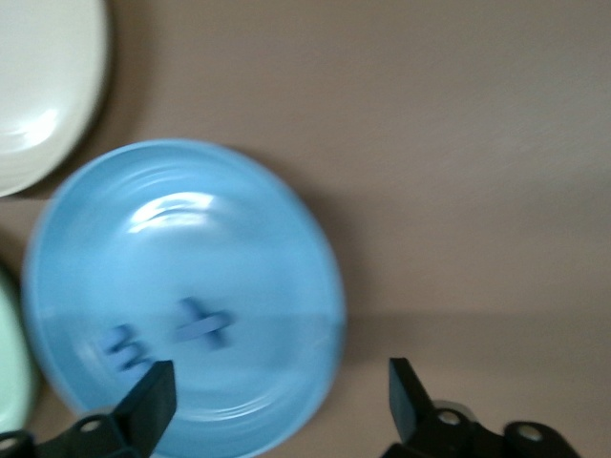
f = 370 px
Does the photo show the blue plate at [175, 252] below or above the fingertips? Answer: The blue plate at [175, 252] appears above the fingertips in the photo.
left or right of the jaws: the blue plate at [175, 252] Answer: I'm going with left.
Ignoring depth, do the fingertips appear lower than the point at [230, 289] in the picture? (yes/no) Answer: Yes.
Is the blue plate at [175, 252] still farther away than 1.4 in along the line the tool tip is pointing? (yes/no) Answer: yes
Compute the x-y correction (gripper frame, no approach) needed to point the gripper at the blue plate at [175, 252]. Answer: Move the gripper 2.9 in left and 1.4 in up.
